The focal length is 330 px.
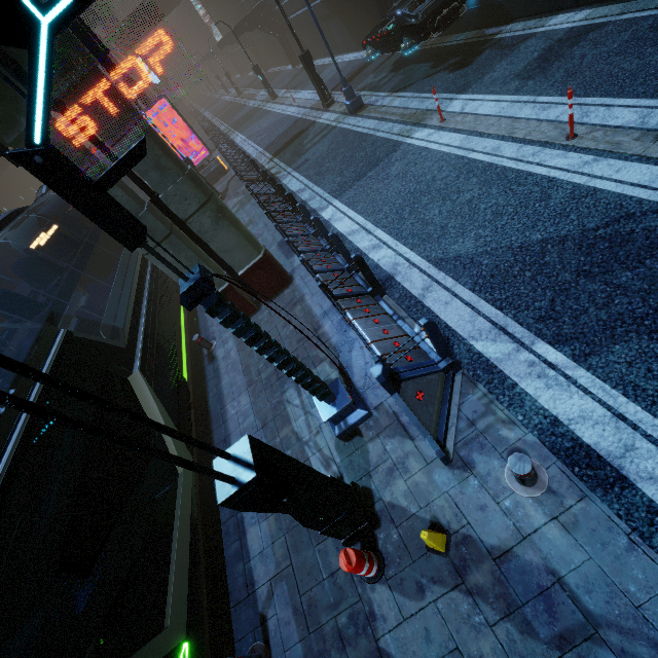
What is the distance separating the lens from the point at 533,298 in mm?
5215

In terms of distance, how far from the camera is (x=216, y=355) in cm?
920

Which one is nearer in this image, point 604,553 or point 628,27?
point 604,553

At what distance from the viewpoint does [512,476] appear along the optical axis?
13.2 feet

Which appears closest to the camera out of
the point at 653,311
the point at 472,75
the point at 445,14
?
the point at 653,311

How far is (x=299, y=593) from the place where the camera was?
4.56m

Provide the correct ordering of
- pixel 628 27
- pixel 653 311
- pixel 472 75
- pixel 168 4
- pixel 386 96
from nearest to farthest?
pixel 653 311
pixel 628 27
pixel 472 75
pixel 386 96
pixel 168 4

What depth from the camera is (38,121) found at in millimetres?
2402

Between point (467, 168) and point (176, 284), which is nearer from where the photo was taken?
point (467, 168)

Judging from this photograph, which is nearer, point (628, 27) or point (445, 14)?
point (628, 27)

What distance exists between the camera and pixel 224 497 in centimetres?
297

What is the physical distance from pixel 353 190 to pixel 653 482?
963 centimetres

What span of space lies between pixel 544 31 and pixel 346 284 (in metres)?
10.3

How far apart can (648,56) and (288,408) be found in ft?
34.6

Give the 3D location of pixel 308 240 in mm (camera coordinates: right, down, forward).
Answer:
(-561, -2490, 9211)

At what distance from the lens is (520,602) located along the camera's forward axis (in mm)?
3396

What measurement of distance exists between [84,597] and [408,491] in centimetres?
400

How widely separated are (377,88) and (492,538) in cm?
1716

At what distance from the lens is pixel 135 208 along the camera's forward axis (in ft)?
22.6

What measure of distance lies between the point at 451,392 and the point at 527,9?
535 inches

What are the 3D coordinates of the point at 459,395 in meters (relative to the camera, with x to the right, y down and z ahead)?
(1.95, 0.99, 4.92)

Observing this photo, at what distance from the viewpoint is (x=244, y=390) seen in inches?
303

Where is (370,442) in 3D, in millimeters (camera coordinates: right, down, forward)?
(668, 1822, 5277)
